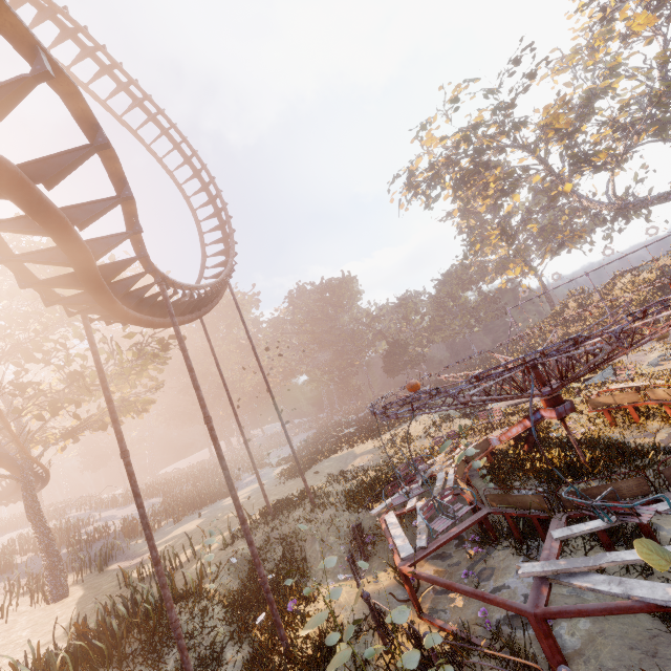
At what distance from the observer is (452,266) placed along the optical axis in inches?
2566

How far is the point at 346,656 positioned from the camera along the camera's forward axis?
4.94 m

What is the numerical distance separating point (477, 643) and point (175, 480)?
47.4 metres

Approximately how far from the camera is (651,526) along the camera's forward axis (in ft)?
22.9

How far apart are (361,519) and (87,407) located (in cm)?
4960

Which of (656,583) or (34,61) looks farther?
(656,583)

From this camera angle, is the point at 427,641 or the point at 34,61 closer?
the point at 34,61

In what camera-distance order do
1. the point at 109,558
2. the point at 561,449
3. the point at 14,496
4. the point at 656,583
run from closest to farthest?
the point at 656,583, the point at 561,449, the point at 109,558, the point at 14,496

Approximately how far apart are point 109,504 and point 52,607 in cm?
2886

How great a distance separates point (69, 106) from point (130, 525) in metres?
28.4

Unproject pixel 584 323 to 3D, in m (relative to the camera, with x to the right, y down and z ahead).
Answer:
(24.91, -1.21, 33.56)

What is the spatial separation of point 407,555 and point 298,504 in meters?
9.36

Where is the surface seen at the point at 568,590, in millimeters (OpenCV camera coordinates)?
(4232, 4631, 6086)

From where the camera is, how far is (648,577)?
6047mm

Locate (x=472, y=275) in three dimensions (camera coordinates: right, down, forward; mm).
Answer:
(24953, -10995, 61188)

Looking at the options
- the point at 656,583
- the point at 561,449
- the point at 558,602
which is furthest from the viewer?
the point at 561,449

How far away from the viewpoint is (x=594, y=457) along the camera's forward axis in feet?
31.1

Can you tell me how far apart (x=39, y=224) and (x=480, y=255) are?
2470 inches

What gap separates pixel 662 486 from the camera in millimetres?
7871

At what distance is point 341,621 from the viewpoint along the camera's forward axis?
25.7ft

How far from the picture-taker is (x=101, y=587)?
16.1 metres

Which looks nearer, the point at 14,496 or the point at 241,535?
the point at 241,535

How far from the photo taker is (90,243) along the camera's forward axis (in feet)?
20.1
